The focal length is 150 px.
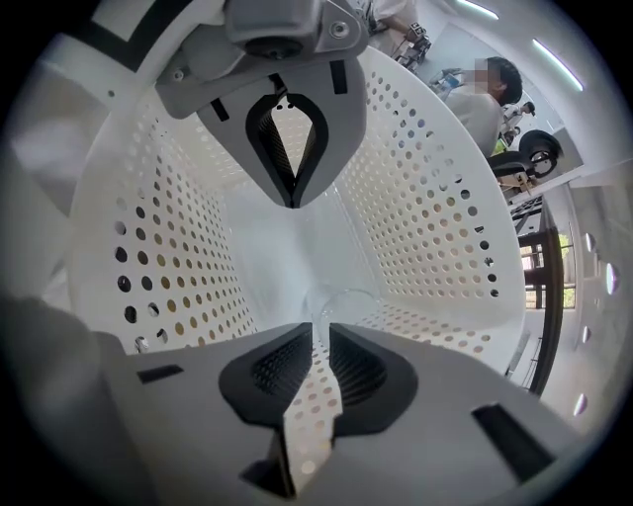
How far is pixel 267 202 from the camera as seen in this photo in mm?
259

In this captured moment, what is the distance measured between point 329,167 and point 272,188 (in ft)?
0.164

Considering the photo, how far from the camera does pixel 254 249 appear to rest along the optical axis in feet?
0.800

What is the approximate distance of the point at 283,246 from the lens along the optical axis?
10.16 inches

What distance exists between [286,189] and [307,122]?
170 mm

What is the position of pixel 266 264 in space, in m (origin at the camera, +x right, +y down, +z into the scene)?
(-0.094, 0.025, 0.246)

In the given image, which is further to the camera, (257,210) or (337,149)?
(257,210)

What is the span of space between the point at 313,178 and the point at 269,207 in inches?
6.91

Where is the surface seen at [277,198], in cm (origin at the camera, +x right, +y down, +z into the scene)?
(-3.9, -4.6, 12.7)

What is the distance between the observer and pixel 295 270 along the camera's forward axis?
10.19 inches

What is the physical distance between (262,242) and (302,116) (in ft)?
0.704

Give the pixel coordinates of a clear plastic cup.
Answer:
[348, 296]

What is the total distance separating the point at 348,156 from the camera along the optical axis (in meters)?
0.092

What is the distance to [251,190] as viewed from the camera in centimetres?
25.2

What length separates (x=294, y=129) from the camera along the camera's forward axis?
202 mm

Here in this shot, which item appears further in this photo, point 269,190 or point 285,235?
point 285,235

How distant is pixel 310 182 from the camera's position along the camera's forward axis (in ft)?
0.369

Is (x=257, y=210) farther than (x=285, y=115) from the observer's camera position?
Yes
